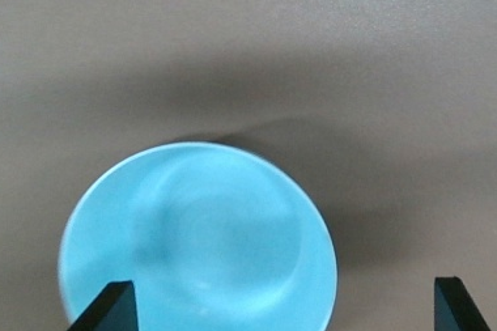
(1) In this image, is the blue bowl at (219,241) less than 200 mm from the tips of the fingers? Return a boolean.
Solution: true
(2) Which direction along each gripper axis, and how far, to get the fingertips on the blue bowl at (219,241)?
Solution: left: 41 mm, then down: 23 mm, then forward: 101 mm
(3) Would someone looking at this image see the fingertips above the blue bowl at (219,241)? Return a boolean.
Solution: false
